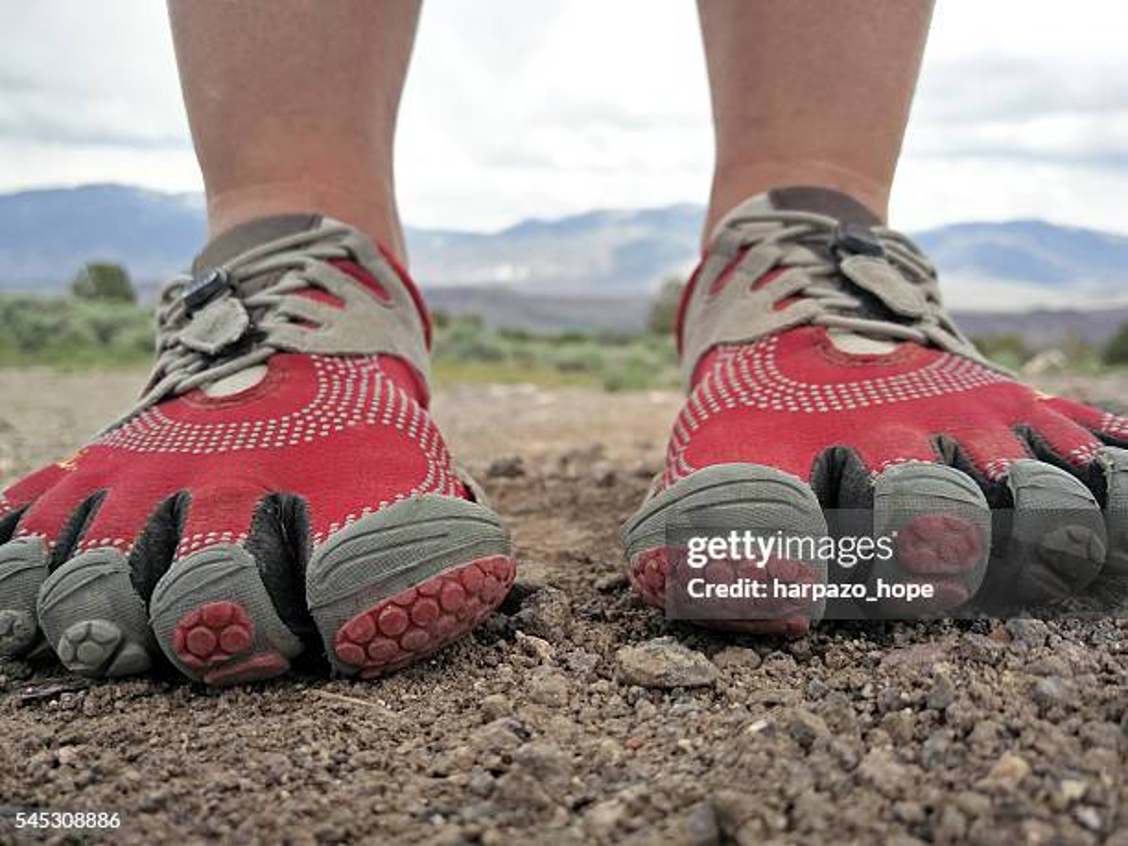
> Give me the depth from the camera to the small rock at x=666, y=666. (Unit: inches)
It's roughly 10.5 inches from the lens.
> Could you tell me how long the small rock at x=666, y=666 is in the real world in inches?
That's around 0.7 inches.
